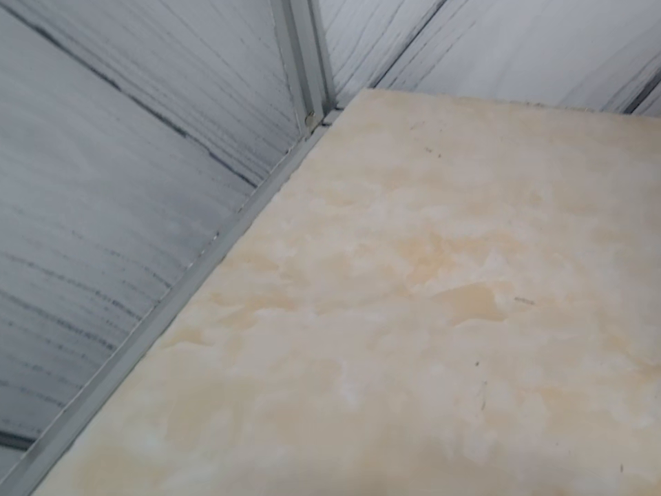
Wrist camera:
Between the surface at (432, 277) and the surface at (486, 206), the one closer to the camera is the surface at (432, 277).
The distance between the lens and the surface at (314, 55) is 45 cm.
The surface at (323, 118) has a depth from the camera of 48 cm.
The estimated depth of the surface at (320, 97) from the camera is 47 cm.
